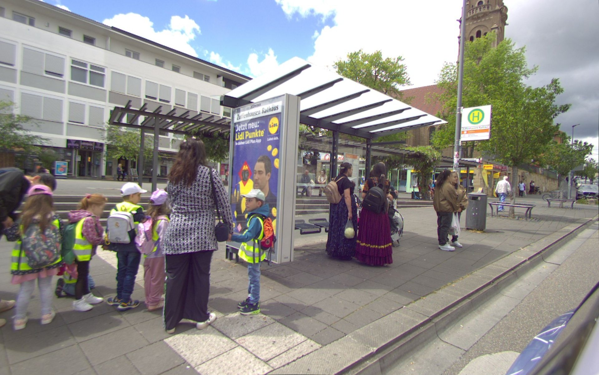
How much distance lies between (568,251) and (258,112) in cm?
779

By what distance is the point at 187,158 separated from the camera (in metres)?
2.62

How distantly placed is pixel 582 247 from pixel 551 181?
51401 millimetres

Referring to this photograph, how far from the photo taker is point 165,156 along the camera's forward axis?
31929 mm

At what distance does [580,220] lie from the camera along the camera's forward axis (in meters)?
11.7

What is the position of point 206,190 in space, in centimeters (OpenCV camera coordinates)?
(-77, 5, 269)

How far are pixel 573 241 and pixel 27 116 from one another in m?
32.8

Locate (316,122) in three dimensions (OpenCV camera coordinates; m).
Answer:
(0.41, -1.14, 5.94)

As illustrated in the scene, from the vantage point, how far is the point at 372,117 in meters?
5.81

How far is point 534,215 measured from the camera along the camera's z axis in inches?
503

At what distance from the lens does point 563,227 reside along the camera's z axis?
31.8 feet

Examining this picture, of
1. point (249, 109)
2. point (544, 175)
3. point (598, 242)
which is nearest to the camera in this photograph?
point (249, 109)

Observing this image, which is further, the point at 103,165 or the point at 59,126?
the point at 103,165

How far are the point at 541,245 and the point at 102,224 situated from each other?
8312mm

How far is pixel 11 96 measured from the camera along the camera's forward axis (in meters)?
23.1

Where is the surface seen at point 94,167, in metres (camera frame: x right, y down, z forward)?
(-18.15, -1.45, 28.05)

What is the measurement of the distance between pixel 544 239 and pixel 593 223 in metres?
7.11

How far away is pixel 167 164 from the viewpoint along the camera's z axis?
33105mm

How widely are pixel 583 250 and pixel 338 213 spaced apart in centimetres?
651

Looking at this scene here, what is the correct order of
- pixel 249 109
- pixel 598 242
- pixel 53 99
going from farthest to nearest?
1. pixel 53 99
2. pixel 598 242
3. pixel 249 109

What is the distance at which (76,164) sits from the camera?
31.0 metres

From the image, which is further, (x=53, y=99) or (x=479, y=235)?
(x=53, y=99)

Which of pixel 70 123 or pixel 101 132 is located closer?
pixel 70 123
